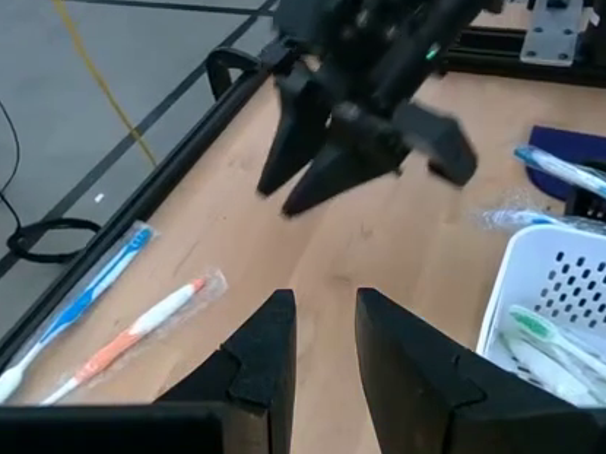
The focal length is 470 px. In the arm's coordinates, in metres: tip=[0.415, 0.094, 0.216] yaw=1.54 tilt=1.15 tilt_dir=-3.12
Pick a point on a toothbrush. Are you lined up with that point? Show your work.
Toothbrush: pixel (8, 383)
Where the gripper would land, going straight down: below the image
Error right in the image ≈ -0.229 m
Error up in the image ≈ 0.095 m
Image right, in the arm's axes = (cos(yaw), sin(yaw)) = (cos(1.54), sin(1.54)) = (0.031, 1.000)
Image up, in the arm's axes = (-sin(yaw), cos(yaw)) = (-1.000, 0.031)
Move = error right × image right + error up × image up = -0.229 × (0.031, 1.000) + 0.095 × (-1.000, 0.031) = (-0.102, -0.226) m
Goal = tip + move = (0.415, 0.094) + (-0.102, -0.226) = (0.313, -0.132) m
Length of the move = √((-0.102)² + (-0.226)²) = 0.248 m
Lined up (within 0.02 m)? 0.248 ≥ 0.02, so no
